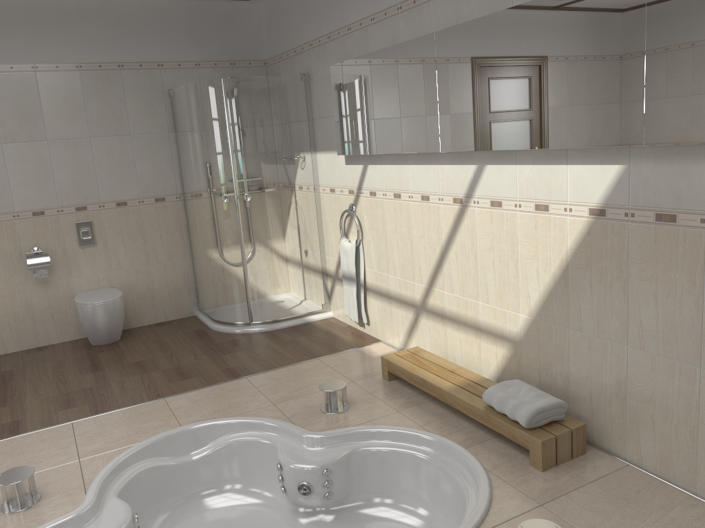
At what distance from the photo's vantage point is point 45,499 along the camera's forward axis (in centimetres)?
261

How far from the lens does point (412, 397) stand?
10.9ft

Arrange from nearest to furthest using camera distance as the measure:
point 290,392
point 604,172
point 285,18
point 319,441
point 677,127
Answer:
point 677,127 < point 604,172 < point 319,441 < point 290,392 < point 285,18

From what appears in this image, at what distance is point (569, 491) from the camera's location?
2.37 m

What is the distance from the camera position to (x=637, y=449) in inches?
98.3

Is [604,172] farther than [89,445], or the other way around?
[89,445]

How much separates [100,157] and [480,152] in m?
3.17

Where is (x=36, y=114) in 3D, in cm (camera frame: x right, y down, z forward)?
(-236, -112, 456)

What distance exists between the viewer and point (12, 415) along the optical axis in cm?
352

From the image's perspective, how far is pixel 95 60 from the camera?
469cm

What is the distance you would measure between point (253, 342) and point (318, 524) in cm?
181

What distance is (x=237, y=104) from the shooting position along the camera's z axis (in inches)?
174

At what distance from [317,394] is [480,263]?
46.4 inches

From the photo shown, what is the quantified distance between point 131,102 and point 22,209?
1171 millimetres

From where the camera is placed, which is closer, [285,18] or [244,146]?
[244,146]

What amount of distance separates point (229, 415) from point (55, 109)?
9.39ft

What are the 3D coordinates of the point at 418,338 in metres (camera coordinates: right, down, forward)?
(0.41, 0.47, 3.85)

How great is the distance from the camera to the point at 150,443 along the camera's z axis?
3.02 meters

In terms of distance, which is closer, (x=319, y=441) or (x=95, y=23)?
(x=319, y=441)

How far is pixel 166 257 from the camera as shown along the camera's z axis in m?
5.16

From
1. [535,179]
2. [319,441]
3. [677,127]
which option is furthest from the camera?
[319,441]

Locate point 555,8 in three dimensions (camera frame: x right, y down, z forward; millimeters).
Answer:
(794, -1002, 2391)

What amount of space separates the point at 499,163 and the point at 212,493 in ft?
7.27
